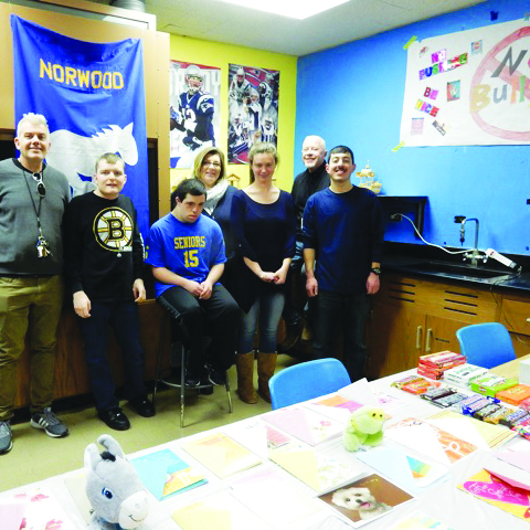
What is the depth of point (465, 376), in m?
1.633
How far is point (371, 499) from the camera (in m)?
1.004
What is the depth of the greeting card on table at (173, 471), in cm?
107.9
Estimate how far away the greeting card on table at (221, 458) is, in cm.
115.8
